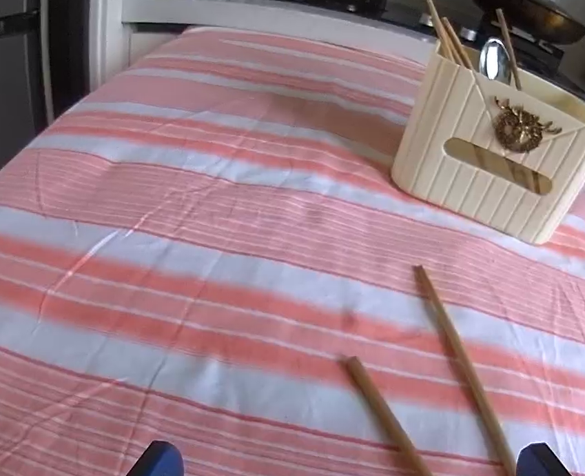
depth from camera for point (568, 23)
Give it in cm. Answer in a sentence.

In camera coordinates, point (568, 23) has a depth of 73.5 cm.

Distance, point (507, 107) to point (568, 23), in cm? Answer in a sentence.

The distance separating point (507, 107) and point (568, 23) is roughly 75.6 cm.

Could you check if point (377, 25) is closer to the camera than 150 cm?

yes

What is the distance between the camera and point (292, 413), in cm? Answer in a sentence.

In this image, the depth of point (292, 413) is roughly 19.2 cm.

